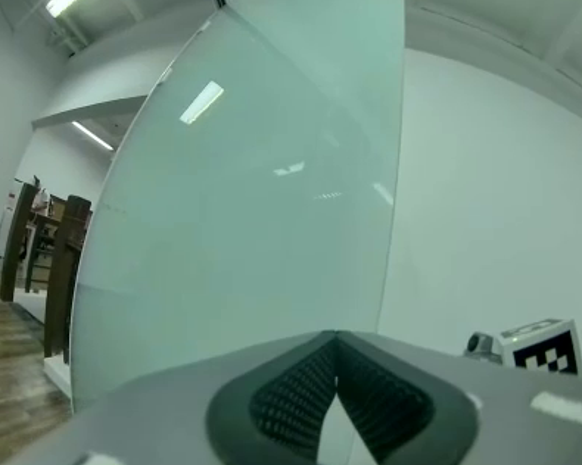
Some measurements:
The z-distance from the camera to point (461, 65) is 28.8 in.
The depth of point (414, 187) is 25.6 in.
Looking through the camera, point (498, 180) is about 22.3 in away.
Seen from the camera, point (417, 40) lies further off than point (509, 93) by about 15.6 in.
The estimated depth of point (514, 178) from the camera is 21.7 in.
